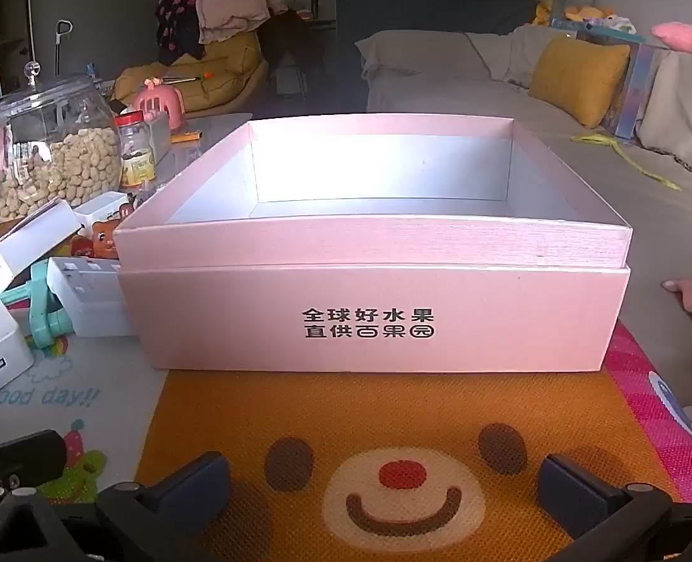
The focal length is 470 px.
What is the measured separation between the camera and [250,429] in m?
0.167

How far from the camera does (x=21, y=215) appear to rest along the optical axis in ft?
2.008

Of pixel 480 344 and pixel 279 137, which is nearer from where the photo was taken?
pixel 480 344

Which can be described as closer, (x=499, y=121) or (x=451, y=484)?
(x=451, y=484)

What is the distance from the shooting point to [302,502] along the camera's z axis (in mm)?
138

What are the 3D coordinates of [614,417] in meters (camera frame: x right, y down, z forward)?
(0.105, 0.051, 0.158)

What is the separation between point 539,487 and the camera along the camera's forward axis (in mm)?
120

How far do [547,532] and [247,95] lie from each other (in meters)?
2.123

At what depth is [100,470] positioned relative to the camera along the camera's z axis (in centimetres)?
15.0

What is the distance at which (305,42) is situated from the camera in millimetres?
3629

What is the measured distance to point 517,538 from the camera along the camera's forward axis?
121 millimetres

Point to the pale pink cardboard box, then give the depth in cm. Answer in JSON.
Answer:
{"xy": [377, 275], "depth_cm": 16.8}

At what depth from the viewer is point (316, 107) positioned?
3.306 metres

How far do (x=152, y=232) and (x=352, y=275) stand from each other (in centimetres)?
7.7

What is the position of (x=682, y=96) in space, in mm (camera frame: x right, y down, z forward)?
(768, -472, 840)

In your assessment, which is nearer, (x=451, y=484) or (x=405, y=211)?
(x=451, y=484)

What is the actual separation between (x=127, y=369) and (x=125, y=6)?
476.7 centimetres

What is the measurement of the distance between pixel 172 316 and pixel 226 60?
2.322m
